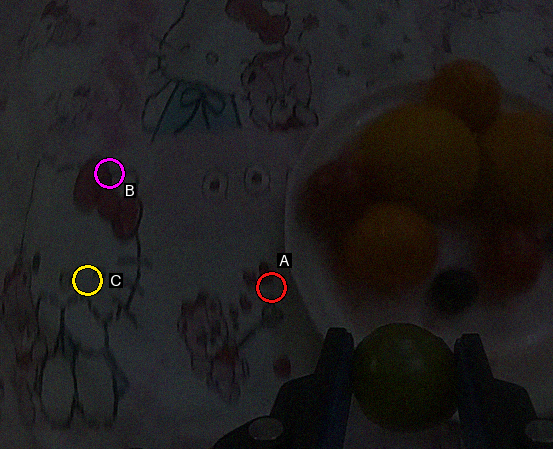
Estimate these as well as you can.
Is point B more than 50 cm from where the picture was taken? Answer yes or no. no
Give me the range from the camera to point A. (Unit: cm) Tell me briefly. Depth: 21.5 cm.
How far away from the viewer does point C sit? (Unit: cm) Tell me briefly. I'd estimate 20.6 cm.
